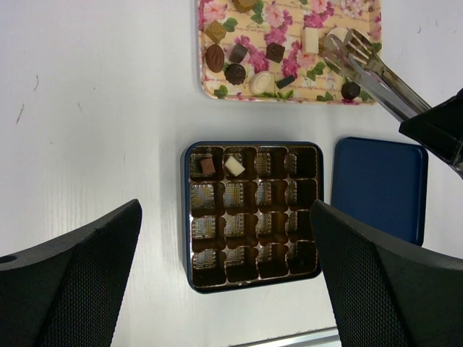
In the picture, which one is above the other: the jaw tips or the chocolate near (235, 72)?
the chocolate near (235, 72)

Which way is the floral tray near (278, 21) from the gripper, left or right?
right

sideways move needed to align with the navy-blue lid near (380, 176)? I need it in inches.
right: 9.9

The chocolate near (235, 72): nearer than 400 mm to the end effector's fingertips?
yep

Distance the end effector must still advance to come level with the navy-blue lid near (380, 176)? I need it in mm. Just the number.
215

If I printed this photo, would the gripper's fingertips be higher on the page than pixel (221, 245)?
yep

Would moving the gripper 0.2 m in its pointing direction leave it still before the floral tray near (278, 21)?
yep

